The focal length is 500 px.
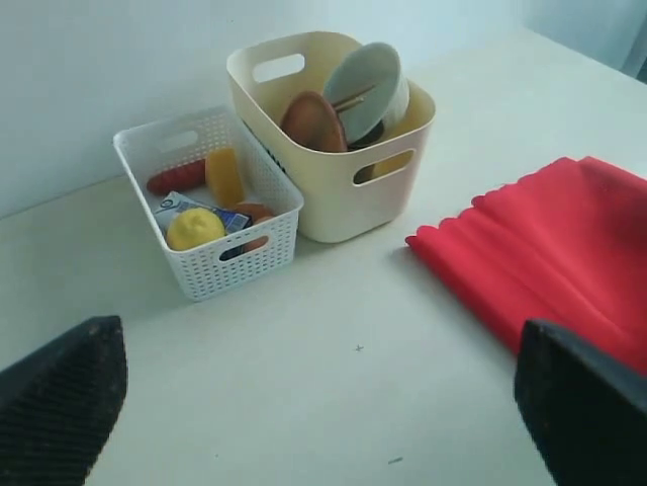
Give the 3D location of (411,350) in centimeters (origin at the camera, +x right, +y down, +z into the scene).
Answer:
(8.9, 12.8, 49.1)

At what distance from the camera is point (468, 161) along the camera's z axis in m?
0.71

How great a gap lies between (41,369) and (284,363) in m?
0.41

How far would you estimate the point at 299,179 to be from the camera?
0.52 m

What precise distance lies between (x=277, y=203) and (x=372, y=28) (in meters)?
0.36

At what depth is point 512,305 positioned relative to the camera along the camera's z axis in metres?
0.51

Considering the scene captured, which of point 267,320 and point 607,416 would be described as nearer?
point 607,416

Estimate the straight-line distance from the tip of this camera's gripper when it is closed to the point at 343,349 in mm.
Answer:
383

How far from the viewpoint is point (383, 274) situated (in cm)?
55.8

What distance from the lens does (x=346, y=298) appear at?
0.53 metres

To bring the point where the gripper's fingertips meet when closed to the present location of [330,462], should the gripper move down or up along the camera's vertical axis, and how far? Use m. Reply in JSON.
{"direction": "down", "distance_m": 0.169}

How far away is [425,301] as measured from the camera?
0.53 m

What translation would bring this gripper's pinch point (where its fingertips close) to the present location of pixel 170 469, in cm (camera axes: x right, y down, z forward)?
(-12.5, 17.1, 29.0)

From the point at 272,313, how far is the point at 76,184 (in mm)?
317

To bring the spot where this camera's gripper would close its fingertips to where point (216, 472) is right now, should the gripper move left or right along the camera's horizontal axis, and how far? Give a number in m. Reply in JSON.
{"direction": "left", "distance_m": 0.087}

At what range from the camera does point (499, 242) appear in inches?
22.56

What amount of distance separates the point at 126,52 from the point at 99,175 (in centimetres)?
16.8

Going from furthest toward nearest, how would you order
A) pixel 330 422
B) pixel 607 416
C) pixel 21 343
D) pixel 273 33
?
1. pixel 273 33
2. pixel 21 343
3. pixel 330 422
4. pixel 607 416

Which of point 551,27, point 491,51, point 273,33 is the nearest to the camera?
point 273,33

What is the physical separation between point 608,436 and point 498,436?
0.39 metres

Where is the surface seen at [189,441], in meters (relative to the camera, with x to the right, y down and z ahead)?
(-0.112, 0.187, 0.426)

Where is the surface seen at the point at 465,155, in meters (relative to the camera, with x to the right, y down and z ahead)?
(0.207, -0.094, 0.717)

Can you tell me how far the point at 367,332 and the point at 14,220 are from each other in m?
0.44

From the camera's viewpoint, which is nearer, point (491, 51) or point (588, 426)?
point (588, 426)

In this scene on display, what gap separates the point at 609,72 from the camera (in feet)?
2.94

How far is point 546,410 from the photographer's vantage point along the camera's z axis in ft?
0.35

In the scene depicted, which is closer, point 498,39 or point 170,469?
point 170,469
